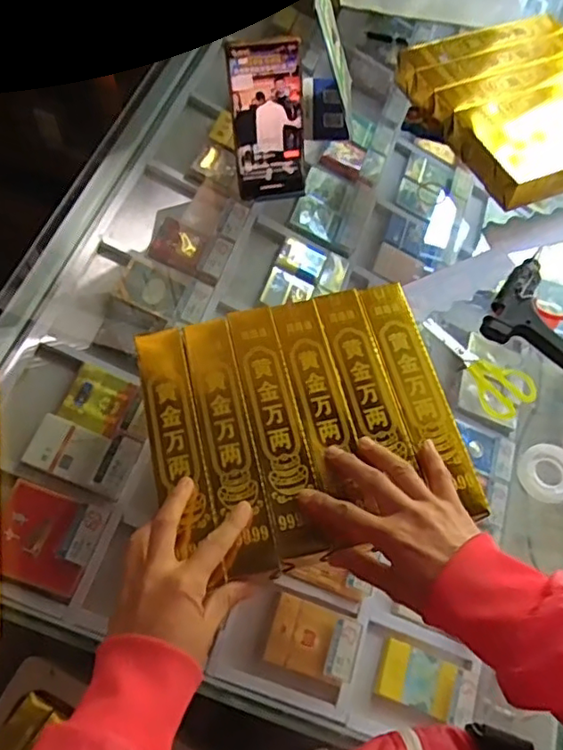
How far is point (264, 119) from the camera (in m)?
0.629
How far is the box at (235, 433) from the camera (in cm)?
51.0
